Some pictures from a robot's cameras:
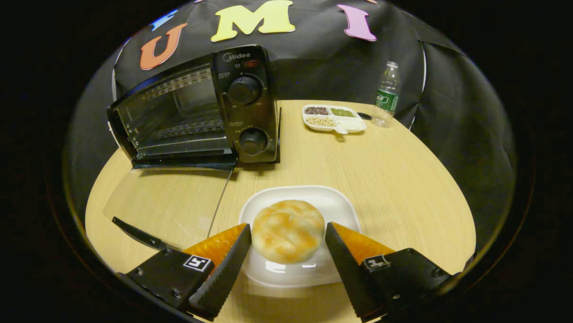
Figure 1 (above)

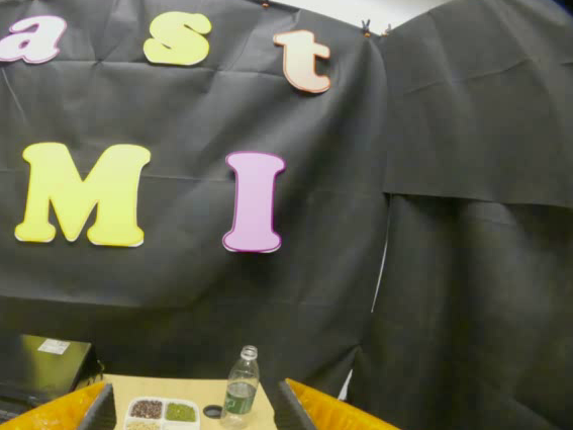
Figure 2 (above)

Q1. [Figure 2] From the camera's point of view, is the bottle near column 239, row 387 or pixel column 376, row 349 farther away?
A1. Pixel column 376, row 349.

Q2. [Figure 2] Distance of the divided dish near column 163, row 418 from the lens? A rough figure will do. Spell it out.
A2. Five hundred thirteen millimetres.

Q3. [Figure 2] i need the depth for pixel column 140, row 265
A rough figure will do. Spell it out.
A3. Seven hundred eighty-one millimetres.

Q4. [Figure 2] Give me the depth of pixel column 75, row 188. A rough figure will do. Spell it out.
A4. Seven hundred thirty-one millimetres.

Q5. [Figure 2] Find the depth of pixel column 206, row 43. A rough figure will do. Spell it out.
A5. Nine hundred sixty-two millimetres.

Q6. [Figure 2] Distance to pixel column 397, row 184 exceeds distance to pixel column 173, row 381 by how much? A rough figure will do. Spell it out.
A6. Three hundred eighty-three millimetres.

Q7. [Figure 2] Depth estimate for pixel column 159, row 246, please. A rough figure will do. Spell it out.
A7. Eight hundred twelve millimetres.

